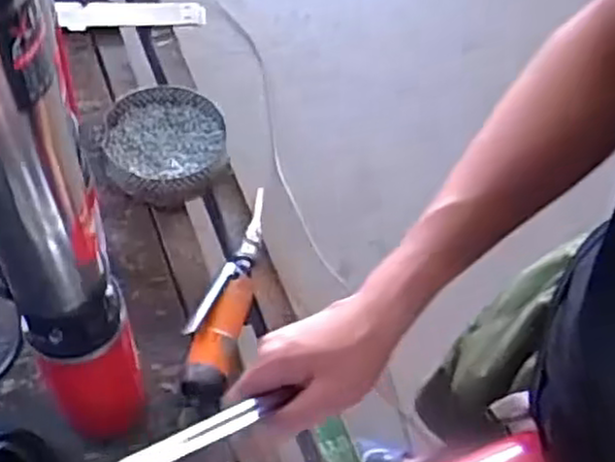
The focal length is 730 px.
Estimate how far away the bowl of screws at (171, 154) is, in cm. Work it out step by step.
Edge pixels: (98, 159), (228, 159)
Real size across the line of sight ≈ 14.7 cm
Apparent size = 228 − 98 = 130 px
Depth = focal length × real size / apparent size = 730 × 14.7 / 130 = 82.5 cm
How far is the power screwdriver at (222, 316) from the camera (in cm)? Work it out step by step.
Edge pixels: (263, 188), (196, 410)
Real size across the line of sight ≈ 22.5 cm
Apparent size = √((263 − 196)² + (410 − 188)²) = 232 px
Depth = focal length × real size / apparent size = 730 × 22.5 / 232 = 70.8 cm
